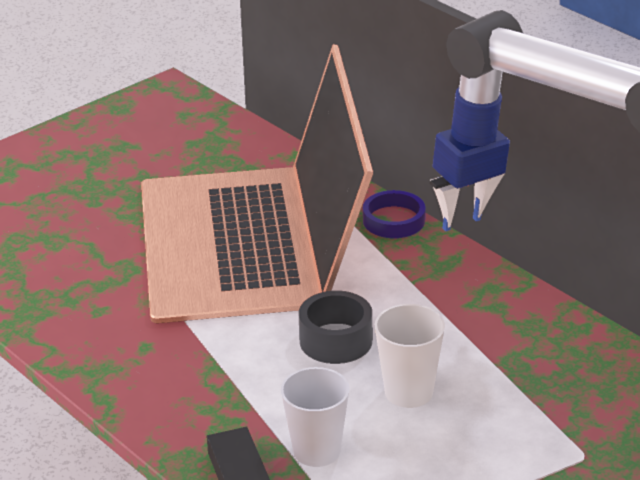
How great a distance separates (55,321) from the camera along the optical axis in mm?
2348

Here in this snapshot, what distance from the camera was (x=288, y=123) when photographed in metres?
3.028

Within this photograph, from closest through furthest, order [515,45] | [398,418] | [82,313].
[515,45], [398,418], [82,313]

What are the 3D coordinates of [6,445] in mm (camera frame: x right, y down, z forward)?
(-567, 372, 3094)

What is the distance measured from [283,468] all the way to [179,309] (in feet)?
1.121

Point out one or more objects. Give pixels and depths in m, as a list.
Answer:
- laptop (260,221): 2.512 m
- cup (315,414): 2.027 m

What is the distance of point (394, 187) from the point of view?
2.862 metres

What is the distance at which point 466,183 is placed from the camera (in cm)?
215.6

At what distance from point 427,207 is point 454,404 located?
0.684 m

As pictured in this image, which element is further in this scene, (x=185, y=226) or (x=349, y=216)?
(x=185, y=226)

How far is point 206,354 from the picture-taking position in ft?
7.484

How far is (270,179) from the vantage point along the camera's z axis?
260.7cm

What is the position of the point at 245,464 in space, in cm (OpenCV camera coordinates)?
(-9.0, 27.0, 205.5)

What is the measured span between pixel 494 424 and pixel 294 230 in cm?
49.4

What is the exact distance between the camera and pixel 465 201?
107.50 inches

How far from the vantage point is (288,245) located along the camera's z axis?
245.9 centimetres

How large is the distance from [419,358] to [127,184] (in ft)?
2.298

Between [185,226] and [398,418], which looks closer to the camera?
[398,418]
